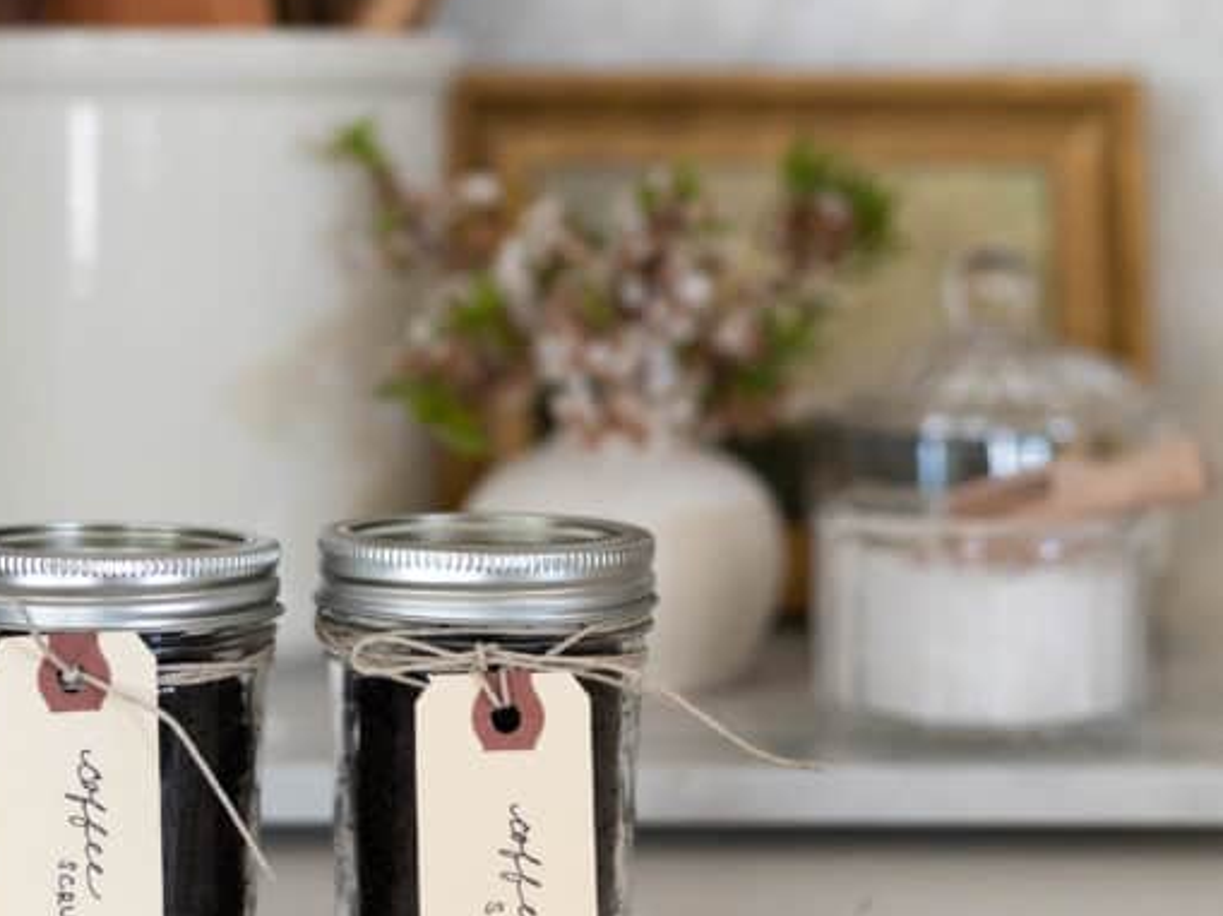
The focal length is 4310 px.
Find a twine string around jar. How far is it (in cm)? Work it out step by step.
Pixel: (503, 659)
Opposite edges: (315, 631), (815, 765)
Apparent size = sqrt((815 - 315)**2 + (765 - 631)**2) = 518 px
Physical size ~ 10.8 cm
Depth = focal length * physical size / apparent size = 4310 * 10.8 / 518 = 89.9 cm
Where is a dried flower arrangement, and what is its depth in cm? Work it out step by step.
Pixel: (616, 299)
Opposite edges: (414, 318), (895, 241)
Apparent size = sqrt((895 - 414)**2 + (318 - 241)**2) = 487 px
Physical size ~ 13.2 cm
Depth = focal length * physical size / apparent size = 4310 * 13.2 / 487 = 116.8 cm
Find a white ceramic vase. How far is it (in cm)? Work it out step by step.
Pixel: (171, 280)
Opposite edges: (142, 34), (287, 645)
Apparent size = sqrt((287 - 142)**2 + (645 - 34)**2) = 628 px
Physical size ~ 17.2 cm
Depth = focal length * physical size / apparent size = 4310 * 17.2 / 628 = 118.0 cm
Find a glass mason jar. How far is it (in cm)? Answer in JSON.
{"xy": [193, 686], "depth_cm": 90.2}
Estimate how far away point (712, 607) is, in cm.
114.1
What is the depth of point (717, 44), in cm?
131.2
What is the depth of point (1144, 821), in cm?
105.8
